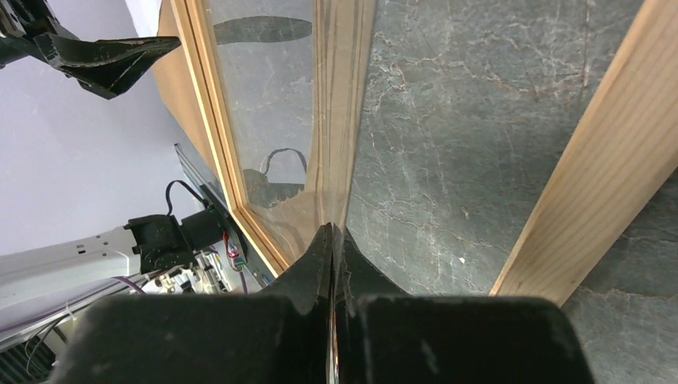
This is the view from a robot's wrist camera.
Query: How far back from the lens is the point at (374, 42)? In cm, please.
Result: That's 13.9 cm.
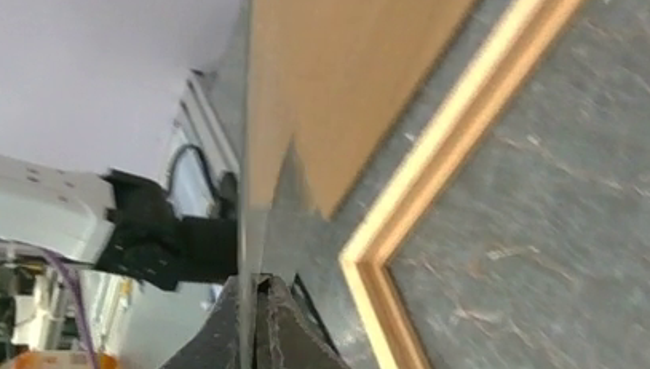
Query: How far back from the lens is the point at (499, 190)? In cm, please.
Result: That's 38.4 cm.
